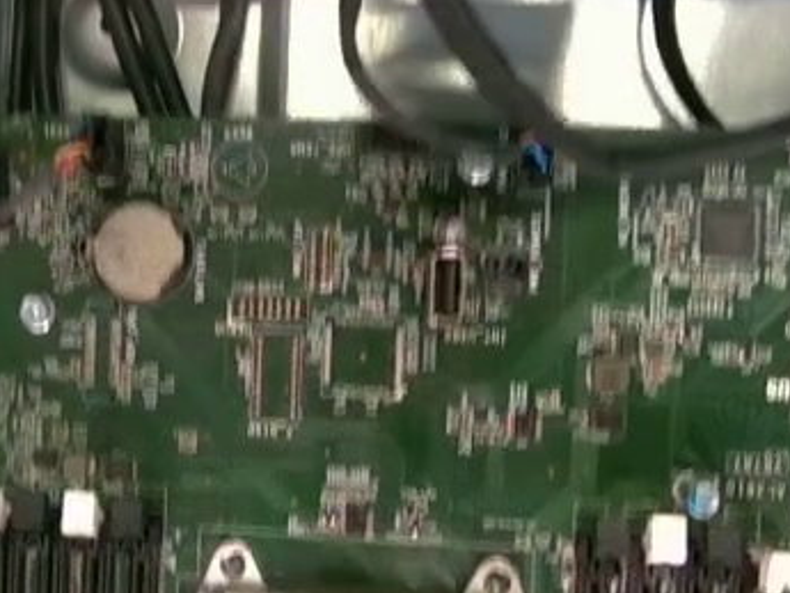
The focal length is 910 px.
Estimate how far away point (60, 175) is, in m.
0.183
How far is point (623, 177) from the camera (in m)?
0.188
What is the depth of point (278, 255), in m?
0.196
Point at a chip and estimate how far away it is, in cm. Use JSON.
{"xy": [729, 223], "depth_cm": 18.6}
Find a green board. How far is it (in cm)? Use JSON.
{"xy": [383, 362], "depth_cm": 19.4}
